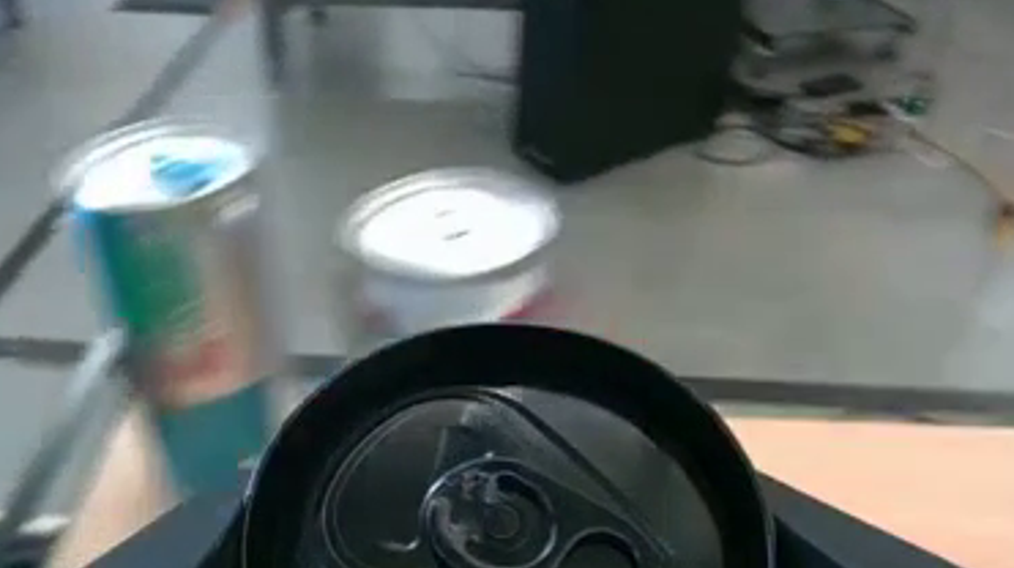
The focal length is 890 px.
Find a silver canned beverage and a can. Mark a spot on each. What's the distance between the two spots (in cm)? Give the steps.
Silver canned beverage: pixel (444, 233), depth ≈ 24.3 cm
Can: pixel (157, 192), depth ≈ 24.0 cm
Gap in the image plane ≈ 7.8 cm
Depth gap = 24.3 - 24.0 = 0.3 cm
Total distance = sqrt(gap in the image plane^2 + depth gap^2) = sqrt(7.8^2 + 0.3^2) = 7.8 cm
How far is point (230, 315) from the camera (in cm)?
26.3
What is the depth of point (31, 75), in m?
2.98
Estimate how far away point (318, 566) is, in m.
0.09
